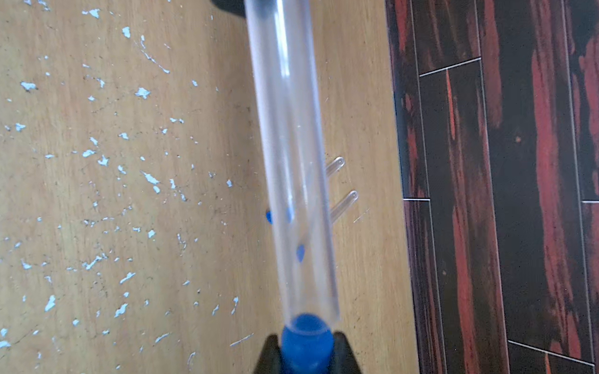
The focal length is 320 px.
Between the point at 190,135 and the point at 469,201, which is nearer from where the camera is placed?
the point at 190,135

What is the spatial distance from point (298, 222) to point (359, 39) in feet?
1.733

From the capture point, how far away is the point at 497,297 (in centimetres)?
55.5

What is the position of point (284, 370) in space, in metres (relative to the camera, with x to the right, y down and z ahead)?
(-0.004, 0.044, 0.085)

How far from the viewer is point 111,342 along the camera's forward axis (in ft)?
0.875

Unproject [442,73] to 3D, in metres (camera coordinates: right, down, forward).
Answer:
(0.261, -0.195, 0.572)

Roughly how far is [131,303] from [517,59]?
0.600 meters

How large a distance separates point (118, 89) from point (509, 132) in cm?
55.1

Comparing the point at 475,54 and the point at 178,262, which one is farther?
the point at 475,54

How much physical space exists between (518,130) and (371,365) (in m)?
0.425

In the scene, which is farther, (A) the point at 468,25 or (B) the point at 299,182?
(A) the point at 468,25

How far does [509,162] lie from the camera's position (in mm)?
516

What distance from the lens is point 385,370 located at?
1.862 feet

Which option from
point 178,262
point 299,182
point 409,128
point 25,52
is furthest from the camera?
point 409,128

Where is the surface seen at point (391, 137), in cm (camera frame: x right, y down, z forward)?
(18.0, -9.2, 61.5)

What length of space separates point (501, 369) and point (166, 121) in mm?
648

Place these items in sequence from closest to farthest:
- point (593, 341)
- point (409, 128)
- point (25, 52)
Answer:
point (25, 52) → point (593, 341) → point (409, 128)

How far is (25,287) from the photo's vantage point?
22.9cm

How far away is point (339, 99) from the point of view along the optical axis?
1.627 ft

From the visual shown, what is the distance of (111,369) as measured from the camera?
10.49 inches

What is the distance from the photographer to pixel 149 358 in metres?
0.287

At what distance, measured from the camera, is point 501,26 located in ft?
1.639

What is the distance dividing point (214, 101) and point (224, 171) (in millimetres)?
71
